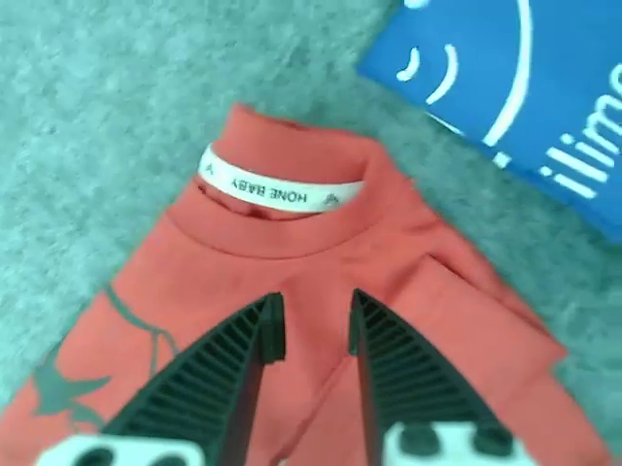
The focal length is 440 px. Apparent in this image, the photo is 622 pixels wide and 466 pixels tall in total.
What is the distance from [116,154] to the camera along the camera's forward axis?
0.628 feet

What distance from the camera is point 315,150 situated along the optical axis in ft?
0.491

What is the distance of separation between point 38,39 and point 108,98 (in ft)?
0.144

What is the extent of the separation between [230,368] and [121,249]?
0.113 meters

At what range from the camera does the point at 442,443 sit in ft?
0.243

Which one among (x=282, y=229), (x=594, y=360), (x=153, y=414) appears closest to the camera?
(x=153, y=414)

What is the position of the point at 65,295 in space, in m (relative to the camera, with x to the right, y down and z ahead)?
(-0.106, 0.027, 0.191)

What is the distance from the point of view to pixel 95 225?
0.191 metres

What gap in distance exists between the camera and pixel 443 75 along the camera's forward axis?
6.10 inches

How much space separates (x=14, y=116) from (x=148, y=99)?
62 mm

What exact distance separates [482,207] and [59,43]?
0.197 m

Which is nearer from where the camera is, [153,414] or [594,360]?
[153,414]

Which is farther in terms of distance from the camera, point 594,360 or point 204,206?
point 594,360

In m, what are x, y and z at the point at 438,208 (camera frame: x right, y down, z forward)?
(0.053, -0.011, 0.180)

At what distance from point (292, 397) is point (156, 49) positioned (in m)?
0.157

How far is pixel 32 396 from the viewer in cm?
17.8

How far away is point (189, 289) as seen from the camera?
0.533 ft

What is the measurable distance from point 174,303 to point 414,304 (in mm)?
89

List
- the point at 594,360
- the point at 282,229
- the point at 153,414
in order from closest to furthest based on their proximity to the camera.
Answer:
the point at 153,414, the point at 282,229, the point at 594,360

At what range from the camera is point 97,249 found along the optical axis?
19.1 centimetres

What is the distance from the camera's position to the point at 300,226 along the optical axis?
148 millimetres

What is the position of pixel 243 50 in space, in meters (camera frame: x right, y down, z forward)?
(-0.028, -0.078, 0.187)

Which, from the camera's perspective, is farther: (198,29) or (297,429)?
(198,29)
